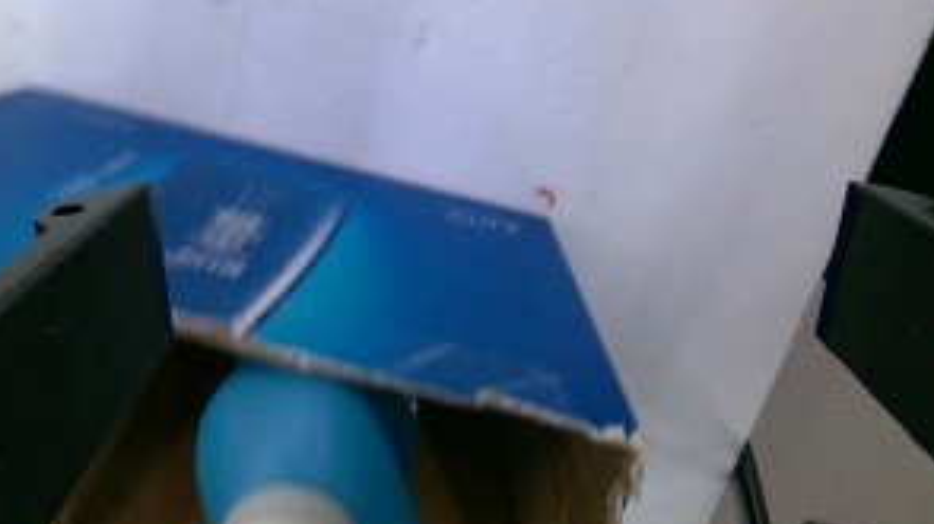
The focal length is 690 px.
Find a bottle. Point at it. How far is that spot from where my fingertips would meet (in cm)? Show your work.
Where the fingertips would meet: pixel (491, 236), depth ≈ 11.4 cm
Bottle: pixel (306, 436), depth ≈ 16.5 cm
Forward = object depth - fingertip depth = 16.5 - 11.4 = 5.1 cm
Right of the fingertips ≈ -4.0 cm
Down from the fingertips ≈ 5.2 cm
Total distance = sqrt(forward^2 + right^2 + down^2) = sqrt(5.1^2 + (-4.0)^2 + 5.2^2) = 8.3 cm
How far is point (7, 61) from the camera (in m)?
0.305
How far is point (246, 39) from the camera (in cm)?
30.3
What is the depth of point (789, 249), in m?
0.337
